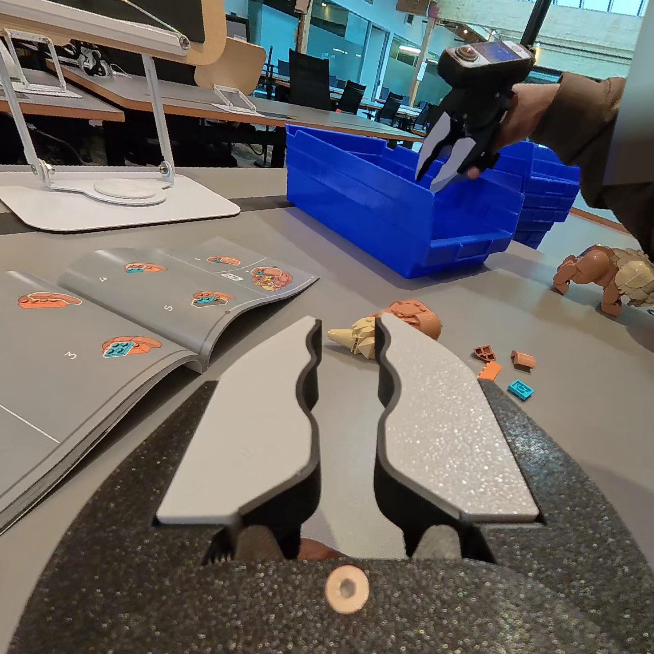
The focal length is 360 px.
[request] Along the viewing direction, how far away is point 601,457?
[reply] Point 601,457 sits about 23.9cm away.
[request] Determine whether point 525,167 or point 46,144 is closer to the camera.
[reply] Point 525,167 sits closer.
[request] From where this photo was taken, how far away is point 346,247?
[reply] It's roughly 47.0cm from the lens.
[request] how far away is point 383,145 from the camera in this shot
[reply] I'd say 63.6cm.
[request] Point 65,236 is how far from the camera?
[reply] Estimated at 35.0cm.
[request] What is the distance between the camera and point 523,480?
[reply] Estimated at 6.5cm.
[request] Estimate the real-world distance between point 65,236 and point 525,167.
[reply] Looks like 69.7cm.
